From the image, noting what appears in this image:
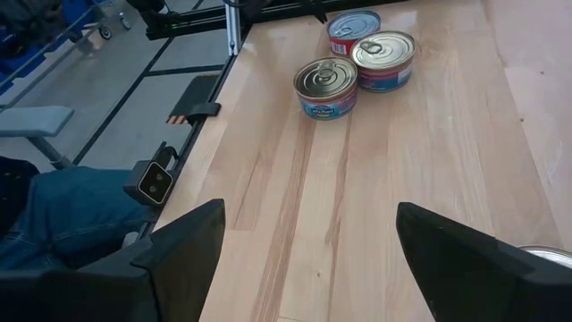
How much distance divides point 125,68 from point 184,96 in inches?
39.61

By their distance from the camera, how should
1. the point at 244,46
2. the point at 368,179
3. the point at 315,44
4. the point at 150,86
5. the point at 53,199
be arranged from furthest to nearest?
the point at 150,86 → the point at 53,199 → the point at 244,46 → the point at 315,44 → the point at 368,179

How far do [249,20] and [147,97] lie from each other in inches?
72.09

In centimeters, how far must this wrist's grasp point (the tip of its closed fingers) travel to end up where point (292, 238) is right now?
20.7

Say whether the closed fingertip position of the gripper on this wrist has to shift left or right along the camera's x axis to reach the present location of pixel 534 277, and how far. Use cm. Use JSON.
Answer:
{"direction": "right", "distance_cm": 4.0}

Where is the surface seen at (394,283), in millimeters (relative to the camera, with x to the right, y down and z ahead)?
(96, 108, 256)

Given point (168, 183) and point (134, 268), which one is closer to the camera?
point (134, 268)

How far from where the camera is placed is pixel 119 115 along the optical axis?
2.106 metres

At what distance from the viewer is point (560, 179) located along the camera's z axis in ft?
0.891

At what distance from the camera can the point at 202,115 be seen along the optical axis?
1.534 feet

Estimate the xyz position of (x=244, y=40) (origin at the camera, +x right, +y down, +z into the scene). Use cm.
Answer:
(-8.8, -24.9, 59.0)

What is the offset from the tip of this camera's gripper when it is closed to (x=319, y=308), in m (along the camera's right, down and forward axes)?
(0.019, 0.114, 0.151)

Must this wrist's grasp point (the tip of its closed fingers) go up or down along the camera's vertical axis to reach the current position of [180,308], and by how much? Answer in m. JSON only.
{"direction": "down", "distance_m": 0.018}

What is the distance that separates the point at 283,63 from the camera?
1.650 feet

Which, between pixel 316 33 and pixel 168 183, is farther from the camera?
pixel 316 33

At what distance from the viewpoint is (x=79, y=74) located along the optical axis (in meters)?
2.747

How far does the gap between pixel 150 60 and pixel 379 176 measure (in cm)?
272.8

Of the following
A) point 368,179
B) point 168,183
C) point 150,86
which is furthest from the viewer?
point 150,86

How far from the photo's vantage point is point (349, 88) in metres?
0.370

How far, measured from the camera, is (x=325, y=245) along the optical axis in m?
0.293

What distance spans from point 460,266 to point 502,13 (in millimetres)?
522

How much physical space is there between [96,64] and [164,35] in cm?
267.5

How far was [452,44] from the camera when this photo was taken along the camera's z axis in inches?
16.59

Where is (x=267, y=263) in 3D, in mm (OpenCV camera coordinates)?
(-20, 104, 297)

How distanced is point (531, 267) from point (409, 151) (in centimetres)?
28.8

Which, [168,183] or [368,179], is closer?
[368,179]

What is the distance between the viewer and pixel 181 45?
256.6 cm
